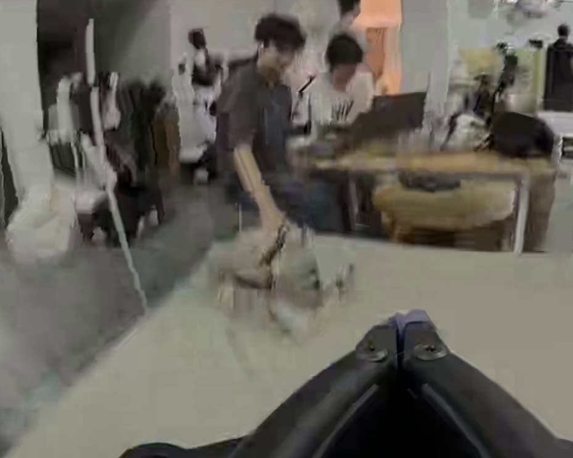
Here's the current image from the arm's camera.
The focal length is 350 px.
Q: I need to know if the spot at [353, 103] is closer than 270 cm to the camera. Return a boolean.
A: true
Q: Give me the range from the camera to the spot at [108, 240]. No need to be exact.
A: The estimated depth of the spot at [108, 240] from the camera is 262 cm.
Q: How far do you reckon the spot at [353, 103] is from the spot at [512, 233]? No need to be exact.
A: The direct distance between the spot at [353, 103] and the spot at [512, 233] works out to 111 cm.
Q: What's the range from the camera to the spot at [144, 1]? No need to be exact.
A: In this image, the depth of the spot at [144, 1] is roughly 404 cm.
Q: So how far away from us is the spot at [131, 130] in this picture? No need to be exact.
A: From the lens, the spot at [131, 130] is about 428 cm away.
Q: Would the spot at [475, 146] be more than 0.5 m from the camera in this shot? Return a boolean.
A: true
